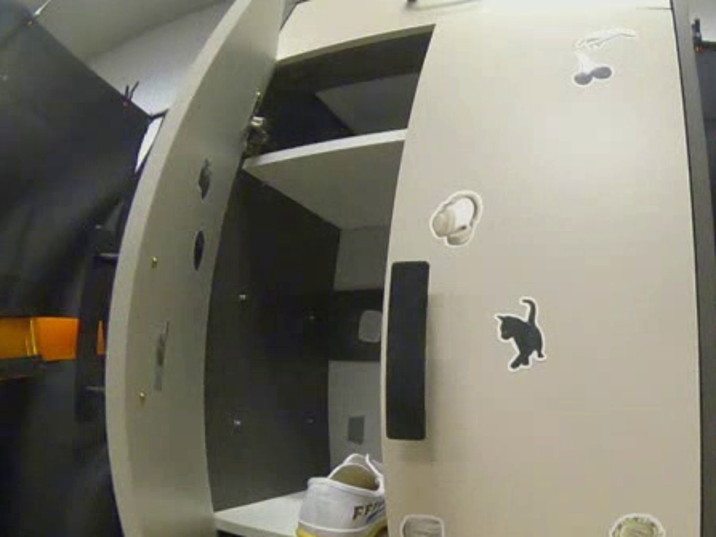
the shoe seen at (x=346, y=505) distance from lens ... 18 inches.
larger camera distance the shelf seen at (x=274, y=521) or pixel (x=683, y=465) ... The shelf seen at (x=274, y=521).
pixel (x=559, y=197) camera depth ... 15 inches.
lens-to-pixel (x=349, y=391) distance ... 32 inches.
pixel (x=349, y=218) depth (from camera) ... 32 inches.
